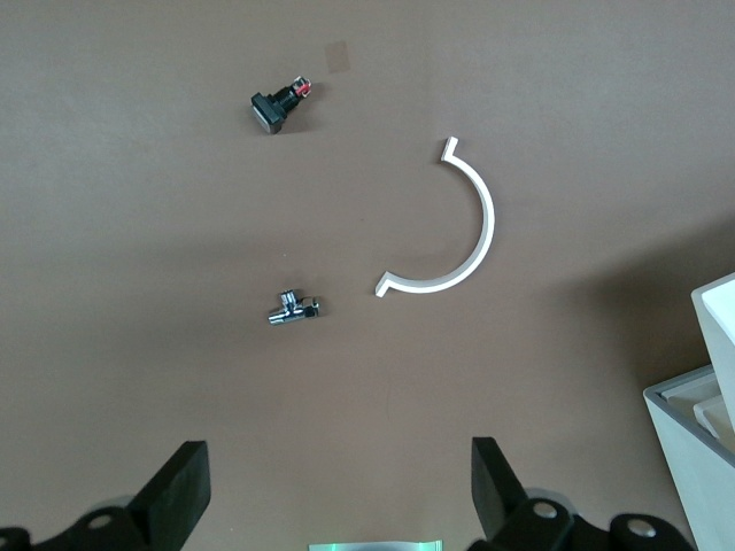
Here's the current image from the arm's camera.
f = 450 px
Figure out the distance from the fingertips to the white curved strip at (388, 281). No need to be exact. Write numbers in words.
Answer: Thirty-six centimetres.
